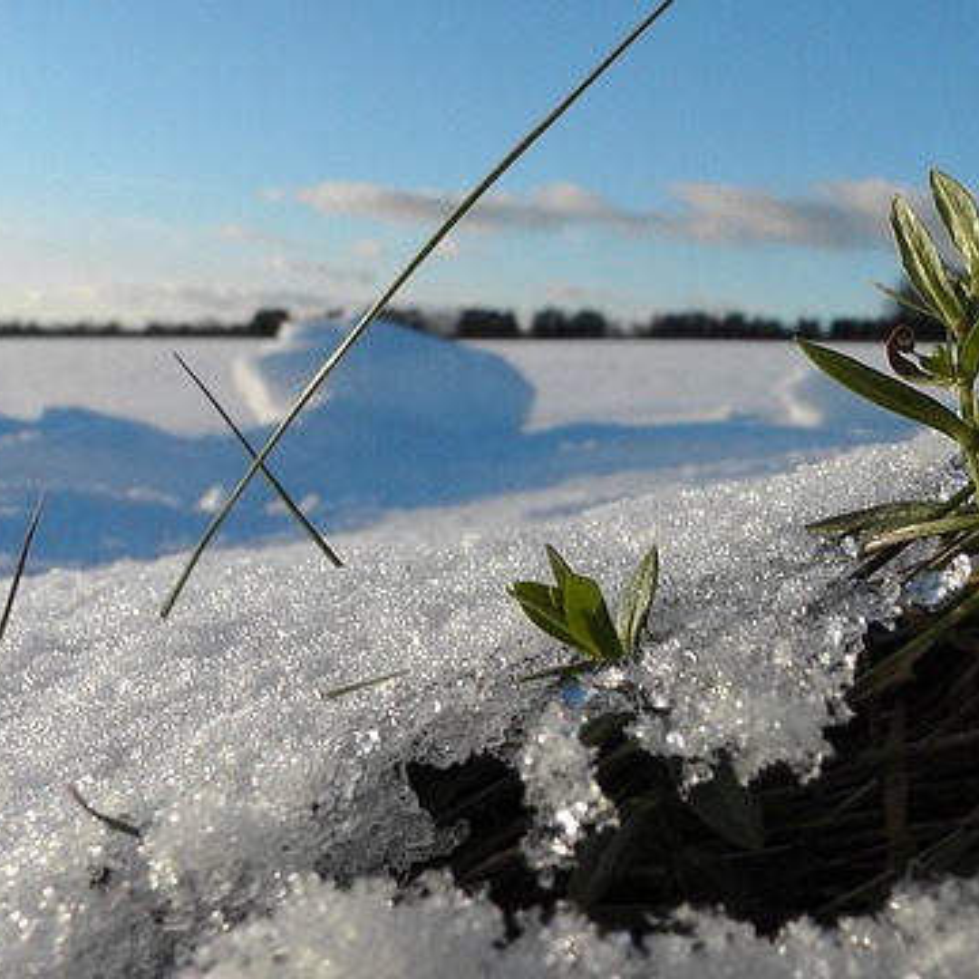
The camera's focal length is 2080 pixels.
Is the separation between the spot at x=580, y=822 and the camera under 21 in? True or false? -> true
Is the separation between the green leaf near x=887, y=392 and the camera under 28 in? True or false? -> true
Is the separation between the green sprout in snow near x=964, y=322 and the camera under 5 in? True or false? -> false
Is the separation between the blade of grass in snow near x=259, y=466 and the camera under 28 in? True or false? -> true
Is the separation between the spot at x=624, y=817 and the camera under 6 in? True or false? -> false
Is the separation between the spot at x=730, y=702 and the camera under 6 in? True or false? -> false
